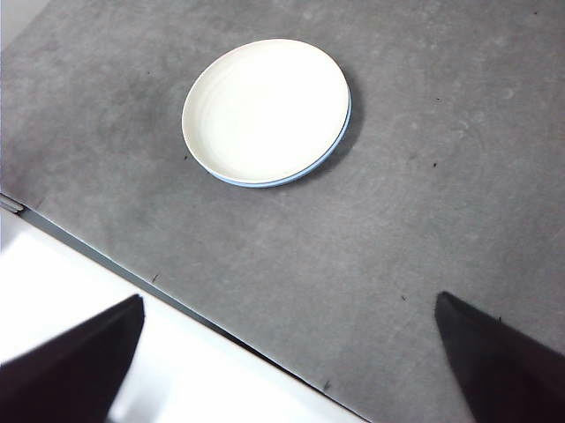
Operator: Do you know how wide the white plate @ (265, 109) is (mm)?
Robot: 201 millimetres
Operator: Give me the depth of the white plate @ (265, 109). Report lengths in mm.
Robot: 500 millimetres
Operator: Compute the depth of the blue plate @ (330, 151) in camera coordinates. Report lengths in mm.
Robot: 443 millimetres
